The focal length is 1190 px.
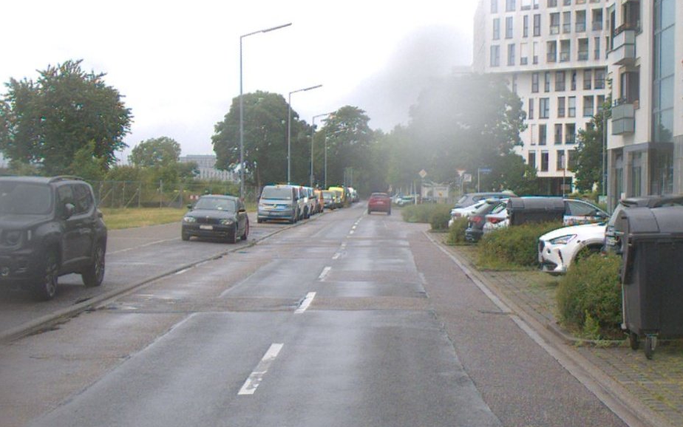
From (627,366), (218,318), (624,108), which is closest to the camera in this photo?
(627,366)

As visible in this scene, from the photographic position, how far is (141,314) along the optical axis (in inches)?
664

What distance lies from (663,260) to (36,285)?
8.95 metres

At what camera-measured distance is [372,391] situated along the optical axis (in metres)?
9.86

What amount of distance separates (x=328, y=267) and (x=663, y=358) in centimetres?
1496

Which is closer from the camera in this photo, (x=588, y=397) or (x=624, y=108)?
(x=588, y=397)

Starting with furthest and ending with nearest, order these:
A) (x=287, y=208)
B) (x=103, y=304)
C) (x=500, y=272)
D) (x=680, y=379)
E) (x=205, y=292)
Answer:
(x=287, y=208) → (x=500, y=272) → (x=205, y=292) → (x=103, y=304) → (x=680, y=379)

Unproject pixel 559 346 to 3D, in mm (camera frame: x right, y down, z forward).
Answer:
(2515, 1463, 13672)

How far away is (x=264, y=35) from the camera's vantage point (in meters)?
54.7

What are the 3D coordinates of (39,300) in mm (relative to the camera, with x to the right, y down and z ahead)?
(-4171, 1142, 16843)

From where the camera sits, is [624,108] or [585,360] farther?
[624,108]

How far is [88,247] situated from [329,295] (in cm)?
386

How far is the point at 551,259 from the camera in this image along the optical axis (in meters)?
20.8

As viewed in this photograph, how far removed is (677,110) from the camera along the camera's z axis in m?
40.0

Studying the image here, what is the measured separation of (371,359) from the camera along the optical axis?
466 inches

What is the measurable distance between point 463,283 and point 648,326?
39.0 feet

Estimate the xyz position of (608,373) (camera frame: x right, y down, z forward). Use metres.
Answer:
(2.58, 1.48, 11.44)

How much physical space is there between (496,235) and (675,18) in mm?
16977

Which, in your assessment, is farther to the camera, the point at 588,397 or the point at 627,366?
the point at 627,366

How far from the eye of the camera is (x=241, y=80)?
2158 inches

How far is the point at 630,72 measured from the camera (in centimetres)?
4874

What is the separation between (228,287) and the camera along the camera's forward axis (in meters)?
21.1

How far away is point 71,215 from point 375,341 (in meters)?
6.49
